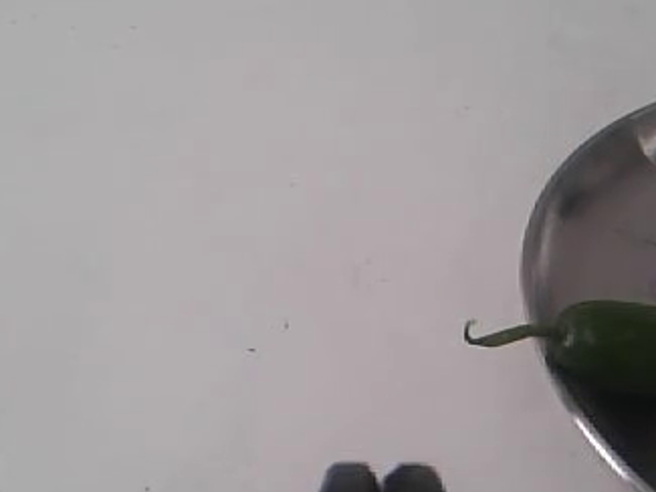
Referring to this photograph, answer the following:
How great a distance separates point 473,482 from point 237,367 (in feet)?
0.271

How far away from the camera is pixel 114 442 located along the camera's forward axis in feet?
0.936

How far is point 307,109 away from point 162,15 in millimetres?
122

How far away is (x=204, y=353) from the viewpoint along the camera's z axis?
0.313m

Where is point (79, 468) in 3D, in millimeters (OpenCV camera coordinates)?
(-69, 62, 278)

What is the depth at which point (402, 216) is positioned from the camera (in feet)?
1.204

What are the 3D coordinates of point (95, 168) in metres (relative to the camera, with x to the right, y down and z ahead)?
(-0.092, -0.031, 0.399)

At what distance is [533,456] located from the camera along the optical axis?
275 mm

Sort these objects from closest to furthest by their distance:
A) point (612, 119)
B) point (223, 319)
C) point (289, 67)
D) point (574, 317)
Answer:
1. point (574, 317)
2. point (223, 319)
3. point (612, 119)
4. point (289, 67)

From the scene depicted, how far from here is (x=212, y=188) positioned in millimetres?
385

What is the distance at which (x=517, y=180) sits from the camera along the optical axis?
0.383 meters

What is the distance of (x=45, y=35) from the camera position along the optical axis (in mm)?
492

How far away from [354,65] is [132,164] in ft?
0.394

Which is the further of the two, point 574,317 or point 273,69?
point 273,69

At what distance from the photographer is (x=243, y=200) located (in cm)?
37.8

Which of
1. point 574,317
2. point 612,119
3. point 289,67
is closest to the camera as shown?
point 574,317

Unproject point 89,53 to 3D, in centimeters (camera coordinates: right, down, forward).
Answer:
(-11.2, -9.1, 47.8)

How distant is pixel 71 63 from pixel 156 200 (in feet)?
0.405

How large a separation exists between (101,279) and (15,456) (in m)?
0.078

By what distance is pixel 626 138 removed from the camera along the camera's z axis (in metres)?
0.381

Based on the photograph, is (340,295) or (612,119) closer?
(340,295)

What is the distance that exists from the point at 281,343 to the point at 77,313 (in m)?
0.069

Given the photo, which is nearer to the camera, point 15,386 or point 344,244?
point 15,386
